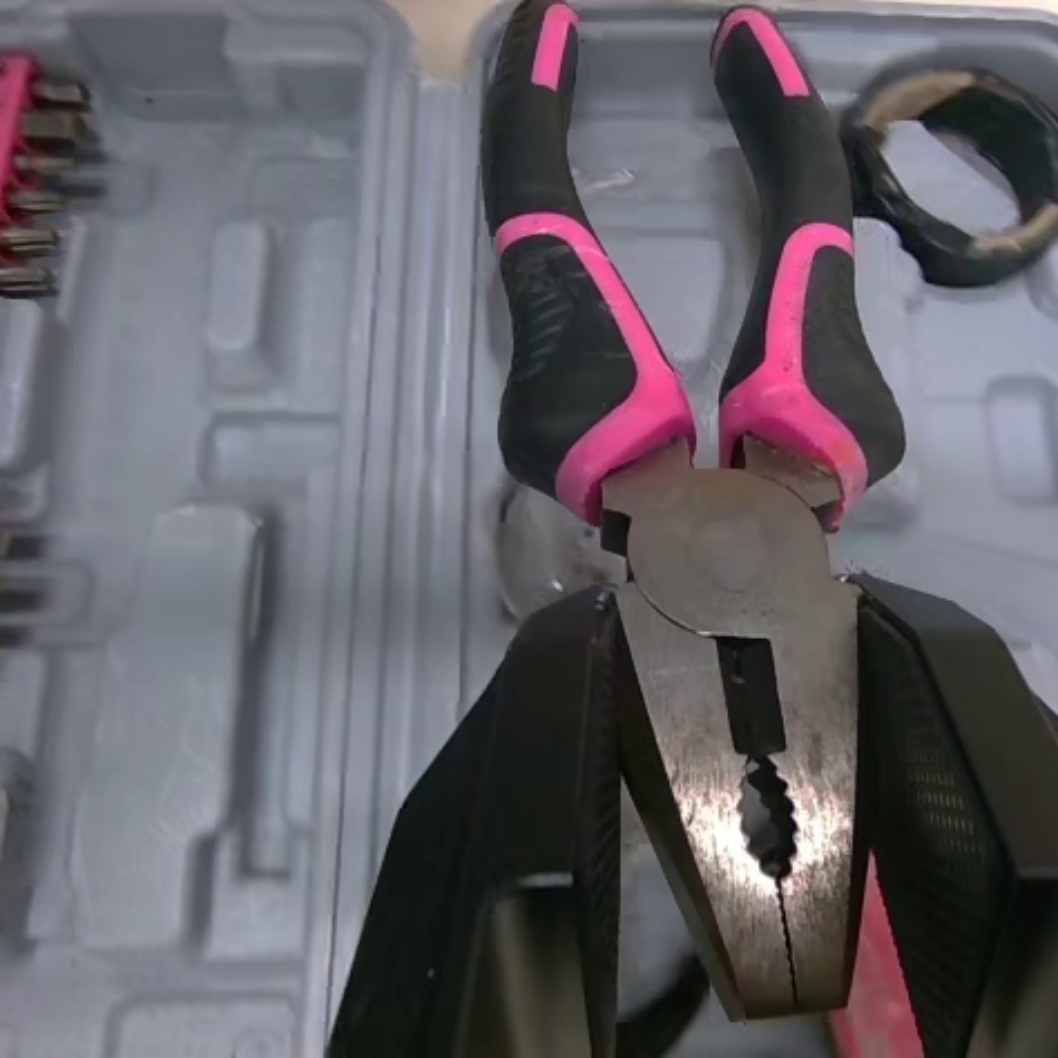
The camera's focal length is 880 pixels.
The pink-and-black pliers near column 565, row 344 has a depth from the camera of 4.1 inches.
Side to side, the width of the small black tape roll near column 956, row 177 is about 1.8 inches.
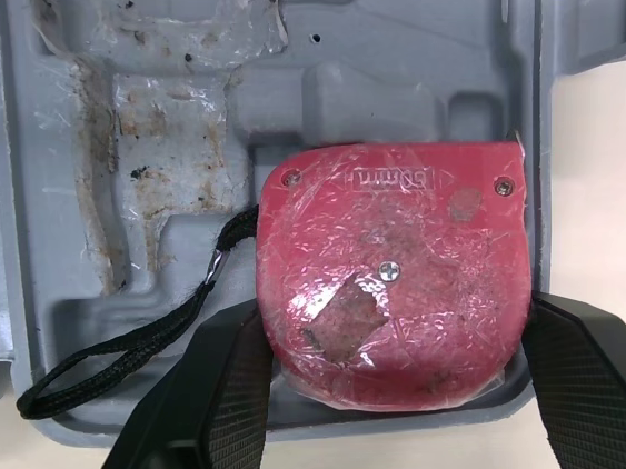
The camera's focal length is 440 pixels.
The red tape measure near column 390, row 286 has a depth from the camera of 3.5 inches.
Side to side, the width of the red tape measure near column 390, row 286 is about 2.2 inches.
